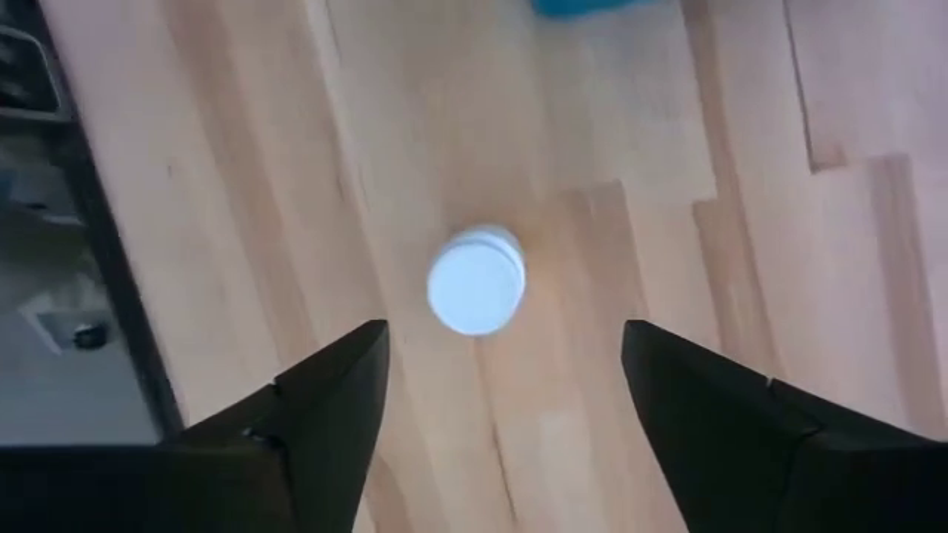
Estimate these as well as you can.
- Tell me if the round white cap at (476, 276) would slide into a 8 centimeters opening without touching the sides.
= yes
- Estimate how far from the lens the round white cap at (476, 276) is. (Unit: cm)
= 18.4
